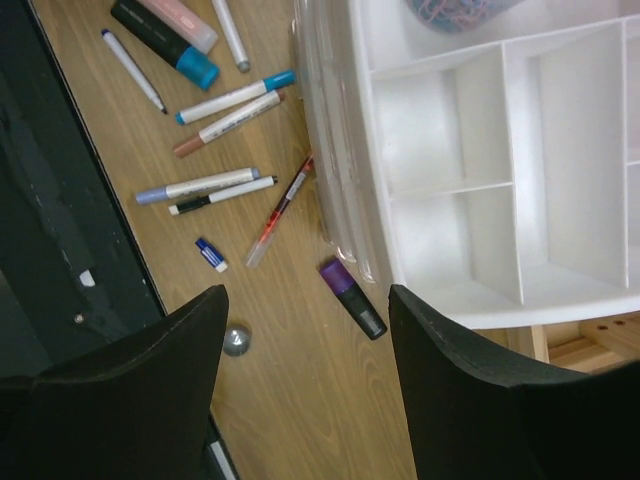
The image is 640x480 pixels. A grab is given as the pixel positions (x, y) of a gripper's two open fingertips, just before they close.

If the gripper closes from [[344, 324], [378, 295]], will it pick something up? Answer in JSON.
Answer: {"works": true}

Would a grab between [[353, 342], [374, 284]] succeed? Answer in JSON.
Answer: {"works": false, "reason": "slips"}

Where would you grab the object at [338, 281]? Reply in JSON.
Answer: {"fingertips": [[336, 312], [370, 286]]}

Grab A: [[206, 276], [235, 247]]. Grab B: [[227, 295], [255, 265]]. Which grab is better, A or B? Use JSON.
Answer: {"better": "A", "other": "misses"}

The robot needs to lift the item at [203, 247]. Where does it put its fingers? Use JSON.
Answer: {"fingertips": [[199, 264], [225, 242]]}

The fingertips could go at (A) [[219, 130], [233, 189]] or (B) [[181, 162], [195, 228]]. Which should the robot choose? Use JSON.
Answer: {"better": "B", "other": "finger_hits_object"}

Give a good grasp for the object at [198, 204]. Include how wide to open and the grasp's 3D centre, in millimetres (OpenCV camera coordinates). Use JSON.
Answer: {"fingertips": [[208, 226], [212, 154]], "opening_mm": 73, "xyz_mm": [-115, -52, 399]}

